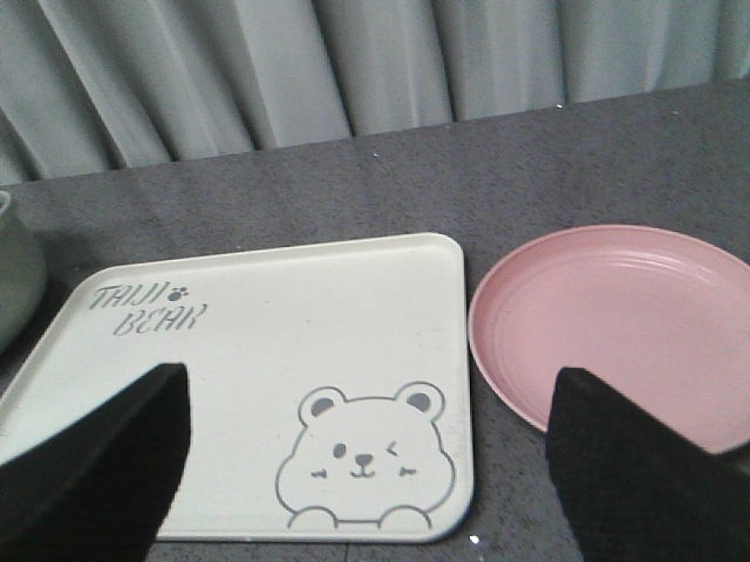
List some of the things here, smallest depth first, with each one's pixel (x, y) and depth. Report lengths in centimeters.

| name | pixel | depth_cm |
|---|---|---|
| pink plate | [662, 317] | 41.0 |
| white rectangular tray | [329, 382] | 43.5 |
| gray curtain | [87, 86] | 72.1 |

